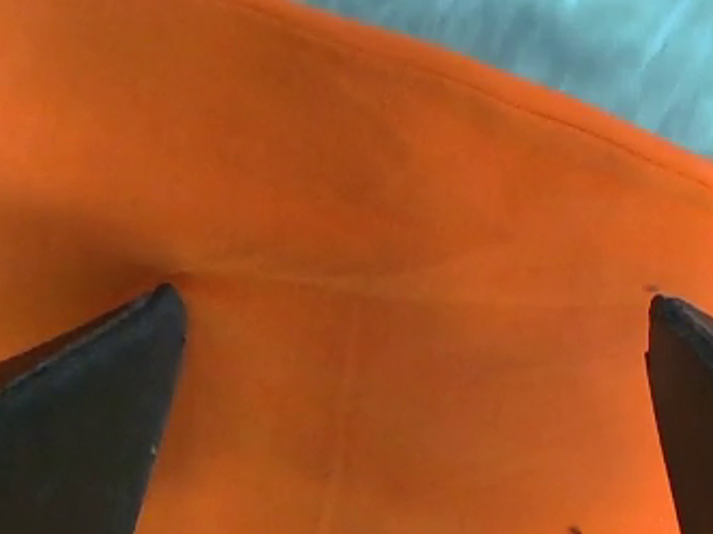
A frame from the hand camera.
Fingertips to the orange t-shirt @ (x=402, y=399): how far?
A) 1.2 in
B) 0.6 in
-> A) 1.2 in
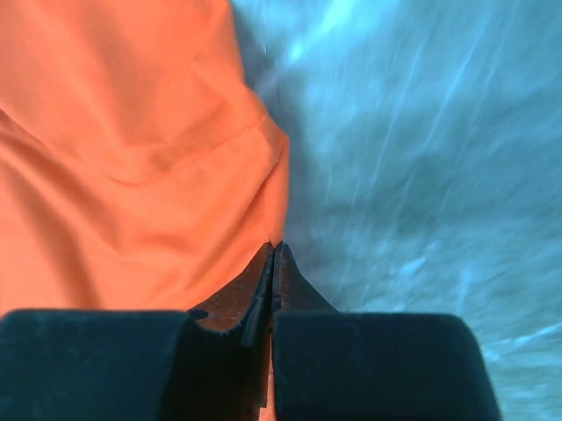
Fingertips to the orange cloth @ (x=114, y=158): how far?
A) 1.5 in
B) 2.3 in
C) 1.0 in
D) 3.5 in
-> D) 3.5 in
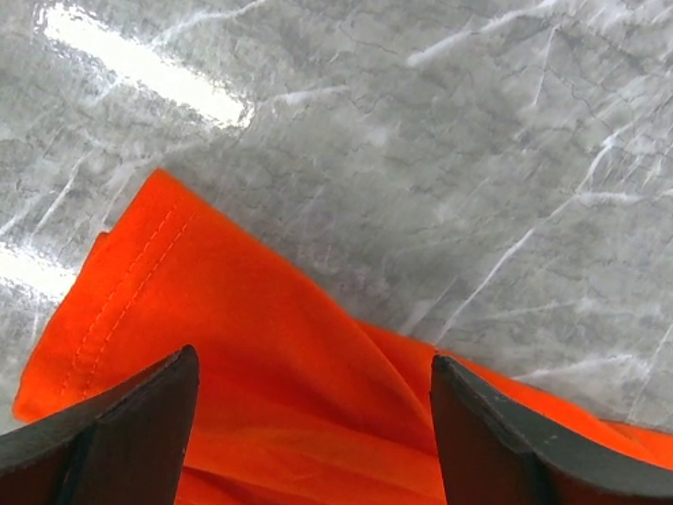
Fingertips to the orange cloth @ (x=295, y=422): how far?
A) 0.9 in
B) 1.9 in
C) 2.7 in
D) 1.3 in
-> B) 1.9 in
